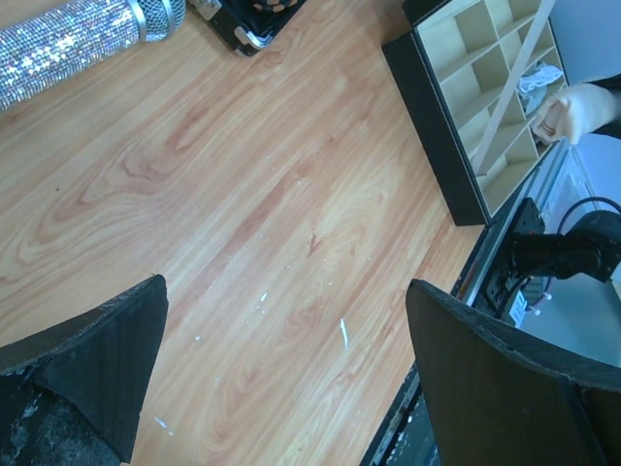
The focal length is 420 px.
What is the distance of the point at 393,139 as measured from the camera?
0.498 meters

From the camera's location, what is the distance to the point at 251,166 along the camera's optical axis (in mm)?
378

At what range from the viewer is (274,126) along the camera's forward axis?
1.298 feet

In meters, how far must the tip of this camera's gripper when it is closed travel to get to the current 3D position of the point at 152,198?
0.213

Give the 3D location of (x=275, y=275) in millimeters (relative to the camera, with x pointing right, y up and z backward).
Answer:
(-34, -39, -389)

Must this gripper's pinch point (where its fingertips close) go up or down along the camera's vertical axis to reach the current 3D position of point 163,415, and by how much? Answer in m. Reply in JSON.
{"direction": "down", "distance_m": 0.123}

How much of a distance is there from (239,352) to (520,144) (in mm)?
493

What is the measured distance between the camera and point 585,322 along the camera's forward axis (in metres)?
0.800

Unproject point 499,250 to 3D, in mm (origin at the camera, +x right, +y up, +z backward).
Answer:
(272, -26, -619)

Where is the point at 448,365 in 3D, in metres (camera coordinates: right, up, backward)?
(0.036, -0.035, -0.112)

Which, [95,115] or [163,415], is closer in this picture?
[95,115]

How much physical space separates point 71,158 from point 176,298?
5.07 inches

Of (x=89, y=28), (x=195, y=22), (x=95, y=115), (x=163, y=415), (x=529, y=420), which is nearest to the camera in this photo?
(x=529, y=420)

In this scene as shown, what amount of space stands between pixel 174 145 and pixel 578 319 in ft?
2.574

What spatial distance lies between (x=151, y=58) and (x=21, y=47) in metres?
0.102

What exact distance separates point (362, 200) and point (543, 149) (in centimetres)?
34.0

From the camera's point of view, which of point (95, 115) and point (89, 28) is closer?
point (89, 28)

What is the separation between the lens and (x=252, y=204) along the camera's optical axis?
377 millimetres

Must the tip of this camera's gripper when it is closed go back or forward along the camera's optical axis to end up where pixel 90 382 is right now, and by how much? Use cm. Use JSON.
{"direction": "back", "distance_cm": 6.0}

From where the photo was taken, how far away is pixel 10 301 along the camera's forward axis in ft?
0.857

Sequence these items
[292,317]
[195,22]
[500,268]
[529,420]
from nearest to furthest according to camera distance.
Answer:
1. [529,420]
2. [195,22]
3. [292,317]
4. [500,268]

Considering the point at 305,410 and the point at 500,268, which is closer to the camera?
the point at 305,410

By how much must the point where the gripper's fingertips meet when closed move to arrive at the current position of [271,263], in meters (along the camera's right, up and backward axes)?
(-0.028, -0.009, -0.237)

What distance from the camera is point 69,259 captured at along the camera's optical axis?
0.284 m

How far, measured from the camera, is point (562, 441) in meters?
0.068

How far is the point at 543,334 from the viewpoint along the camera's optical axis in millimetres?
698

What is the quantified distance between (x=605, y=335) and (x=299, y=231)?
778 millimetres
